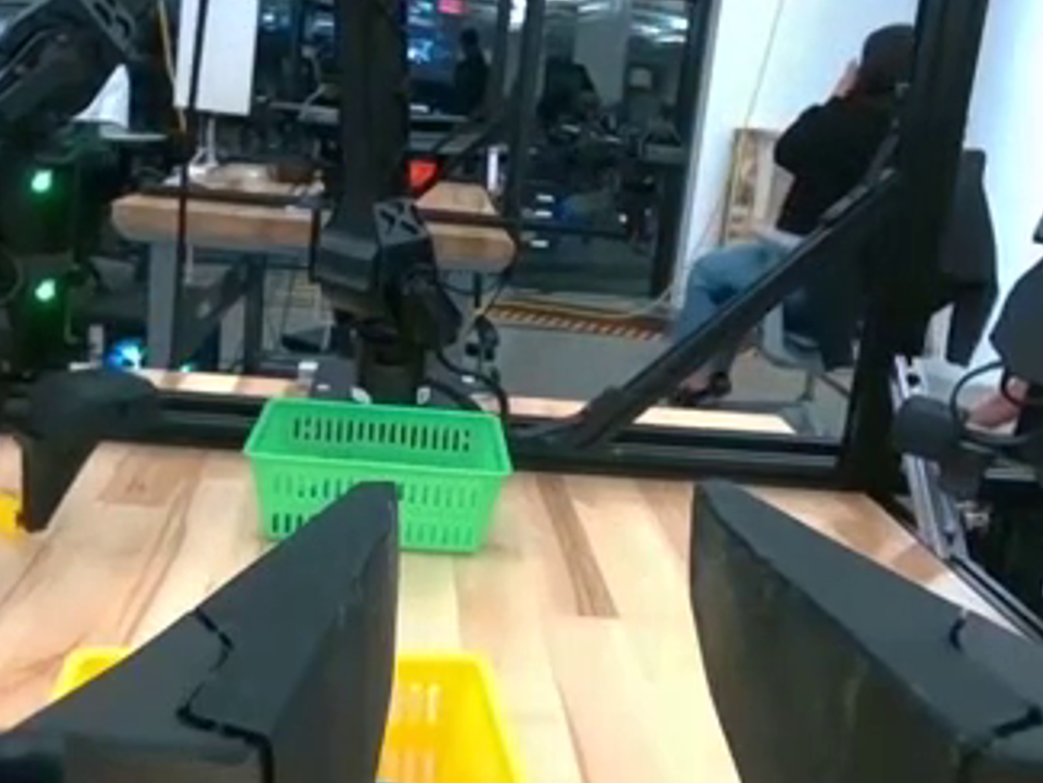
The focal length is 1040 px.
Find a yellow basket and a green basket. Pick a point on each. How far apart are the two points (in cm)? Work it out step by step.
Yellow basket: at (454, 755), depth ≈ 38.6 cm
Green basket: at (380, 431), depth ≈ 69.1 cm
Gap across the image ≈ 10.8 cm
Depth gap = 69.1 − 38.6 = 30.5 cm
Total distance = √(gap across the image² + depth gap²) = √(10.8² + 30.5²) = 32.4 cm
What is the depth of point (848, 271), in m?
0.800
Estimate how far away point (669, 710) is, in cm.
48.1
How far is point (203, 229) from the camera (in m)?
2.002
